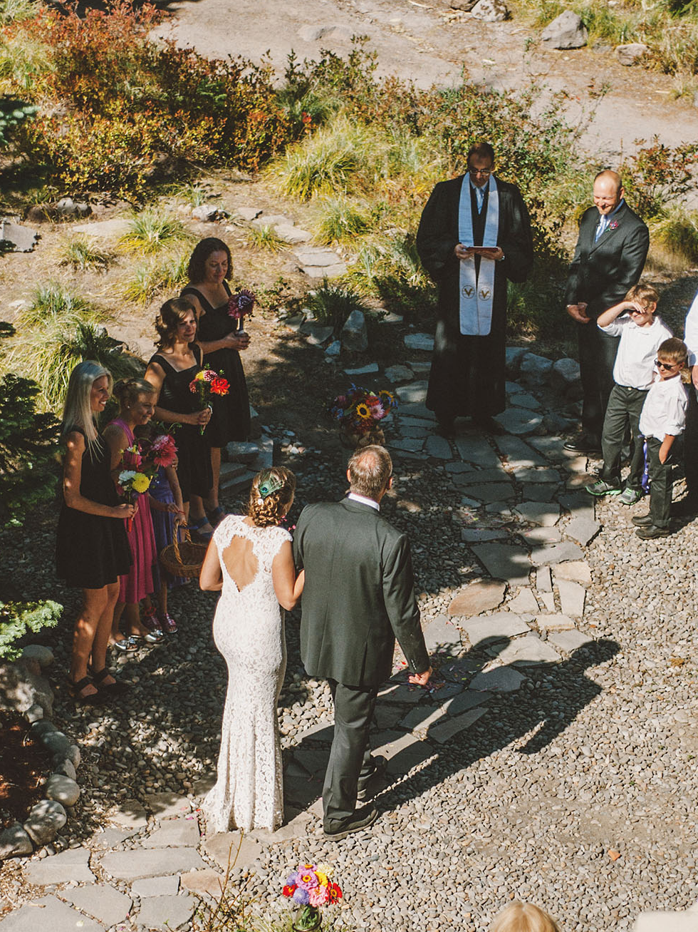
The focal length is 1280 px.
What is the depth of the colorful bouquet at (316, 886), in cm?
543.8
